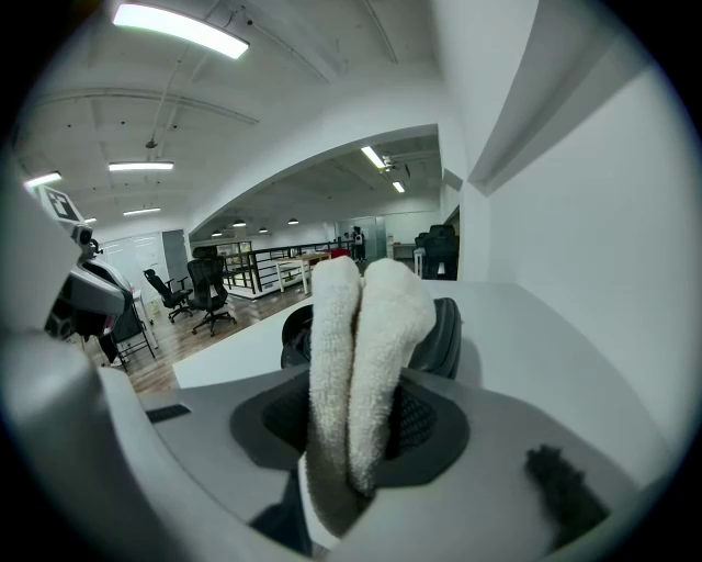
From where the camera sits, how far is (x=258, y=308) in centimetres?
267.3

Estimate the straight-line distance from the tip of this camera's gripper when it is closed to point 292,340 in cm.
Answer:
24.0

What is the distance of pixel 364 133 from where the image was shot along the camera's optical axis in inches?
56.55

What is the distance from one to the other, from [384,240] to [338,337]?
557.7cm

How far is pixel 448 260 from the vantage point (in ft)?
6.705

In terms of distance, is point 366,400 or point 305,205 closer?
point 366,400

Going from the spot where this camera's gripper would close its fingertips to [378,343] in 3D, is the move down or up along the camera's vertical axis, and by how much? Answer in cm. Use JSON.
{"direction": "up", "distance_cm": 2.9}

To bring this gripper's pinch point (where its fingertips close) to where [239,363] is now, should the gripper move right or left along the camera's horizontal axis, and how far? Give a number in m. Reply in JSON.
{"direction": "left", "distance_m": 0.251}

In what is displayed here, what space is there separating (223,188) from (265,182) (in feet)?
5.429

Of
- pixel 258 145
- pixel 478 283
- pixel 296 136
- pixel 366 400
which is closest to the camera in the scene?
pixel 366 400

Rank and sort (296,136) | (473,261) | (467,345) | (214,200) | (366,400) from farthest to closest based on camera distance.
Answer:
(214,200), (296,136), (473,261), (467,345), (366,400)

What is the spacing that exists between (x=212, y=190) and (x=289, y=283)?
10.742ft

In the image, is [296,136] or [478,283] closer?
[478,283]

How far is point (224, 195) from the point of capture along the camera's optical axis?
289.8cm

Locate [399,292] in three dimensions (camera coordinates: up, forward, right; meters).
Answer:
(-0.004, 0.081, 0.023)

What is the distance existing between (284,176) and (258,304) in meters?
2.316

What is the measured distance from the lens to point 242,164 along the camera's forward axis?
2.409 meters

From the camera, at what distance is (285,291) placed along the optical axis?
365.1cm

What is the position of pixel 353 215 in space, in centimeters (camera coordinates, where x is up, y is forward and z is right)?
(233.9, 535.1, -0.2)

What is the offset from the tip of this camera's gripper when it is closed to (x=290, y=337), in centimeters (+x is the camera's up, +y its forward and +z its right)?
(-5.6, 21.5, -12.5)

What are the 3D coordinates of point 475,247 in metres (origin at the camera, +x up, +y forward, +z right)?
(0.321, 1.217, 1.043)

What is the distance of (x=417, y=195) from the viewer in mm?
4852

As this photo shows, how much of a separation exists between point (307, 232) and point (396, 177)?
3.277 m

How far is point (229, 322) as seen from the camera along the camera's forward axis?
85.75 inches

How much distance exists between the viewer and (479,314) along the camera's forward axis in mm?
437

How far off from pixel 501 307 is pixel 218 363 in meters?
0.844
